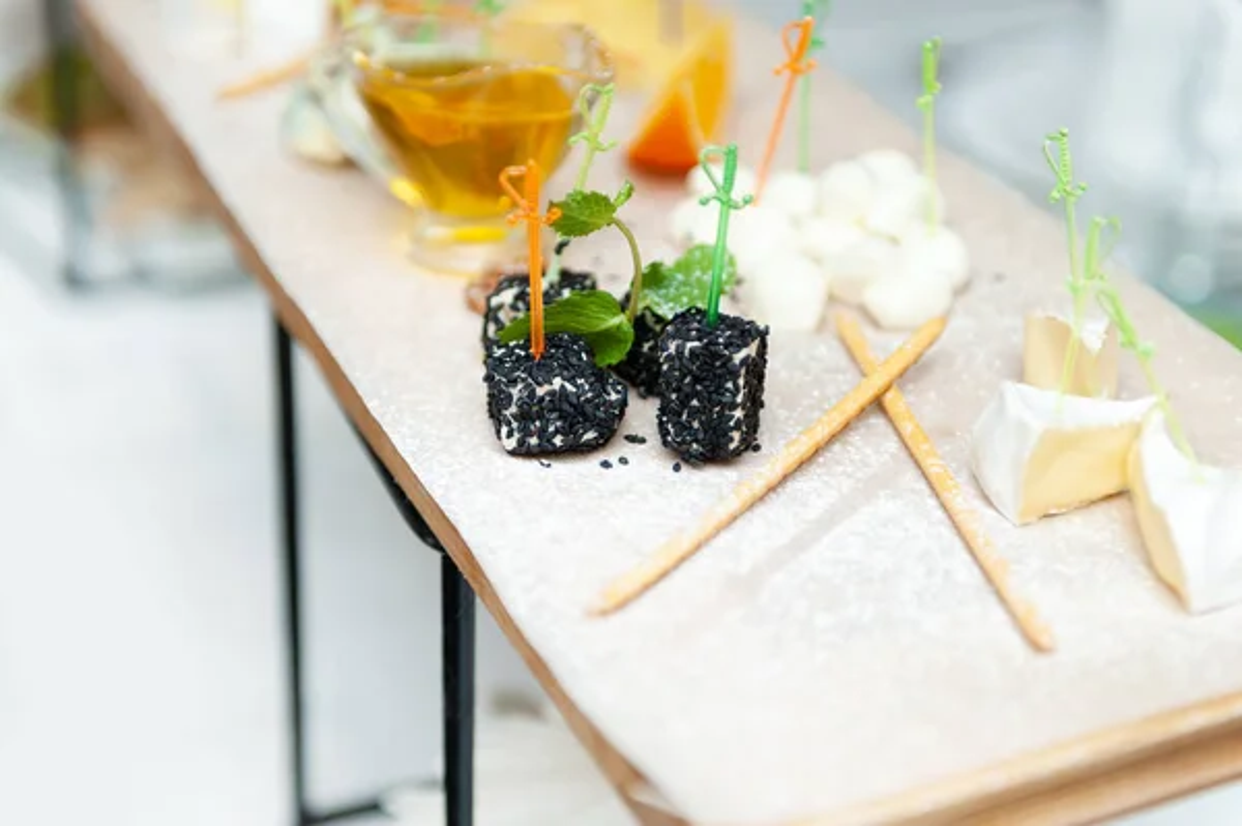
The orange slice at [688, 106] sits 86 cm from the camera.
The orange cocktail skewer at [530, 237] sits 70 cm from the camera.
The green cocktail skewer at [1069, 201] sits 70 cm from the camera.
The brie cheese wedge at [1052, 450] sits 67 cm from the camera.
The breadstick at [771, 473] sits 68 cm from the camera.
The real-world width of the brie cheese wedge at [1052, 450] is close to 3 cm.
